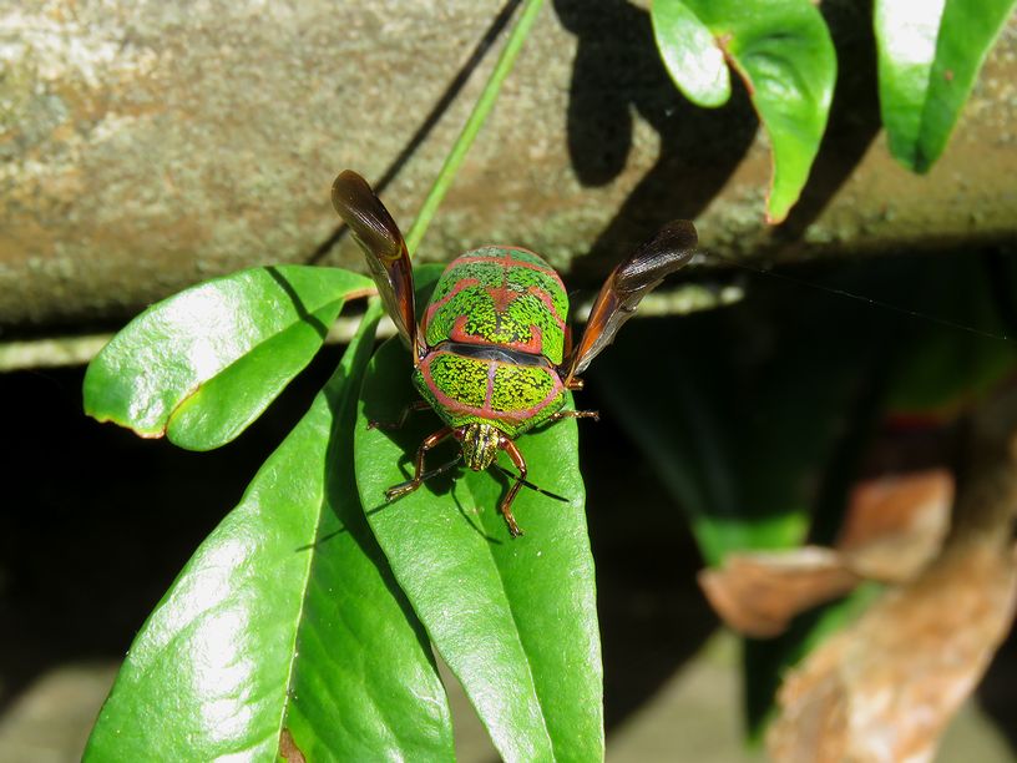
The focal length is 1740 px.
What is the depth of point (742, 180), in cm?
14.6
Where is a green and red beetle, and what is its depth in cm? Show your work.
Pixel: (496, 332)
Endpoints: (386, 309), (601, 349)
Span in the image = √((601 − 386)² + (349 − 309)²) = 219 px
Physical span ≈ 1.7 cm
Distance = focal length × physical span ÷ span in the image = 1740 × 1.7 ÷ 219 = 13.5 cm
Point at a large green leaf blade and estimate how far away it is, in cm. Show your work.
Pixel: (217, 353)
Endpoints: (92, 415), (362, 276)
Span in the image = √((362 − 92)² + (415 − 276)²) = 304 px
Physical span ≈ 2.2 cm
Distance = focal length × physical span ÷ span in the image = 1740 × 2.2 ÷ 304 = 12.6 cm
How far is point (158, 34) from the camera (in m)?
0.136
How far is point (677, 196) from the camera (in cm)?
14.5
